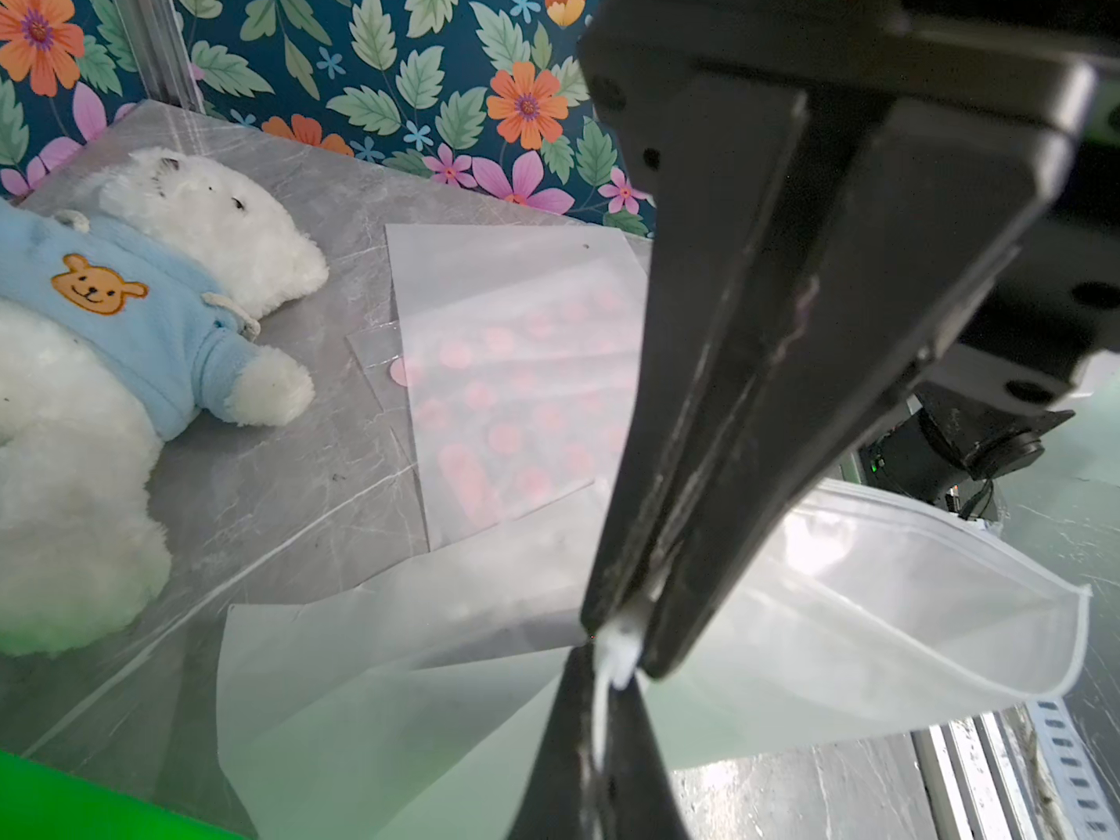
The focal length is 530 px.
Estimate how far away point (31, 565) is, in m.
0.21
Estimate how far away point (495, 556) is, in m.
0.35
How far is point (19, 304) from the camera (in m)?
0.26
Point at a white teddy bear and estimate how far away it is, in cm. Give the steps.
Pixel: (83, 329)
Edge pixels: (105, 180), (105, 634)
Size in pixels = 634 - 180 = 454 px
Physical size ≈ 23.9 cm
Distance from the camera = focal length * physical size / size in pixels = 530 * 23.9 / 454 = 27.9 cm
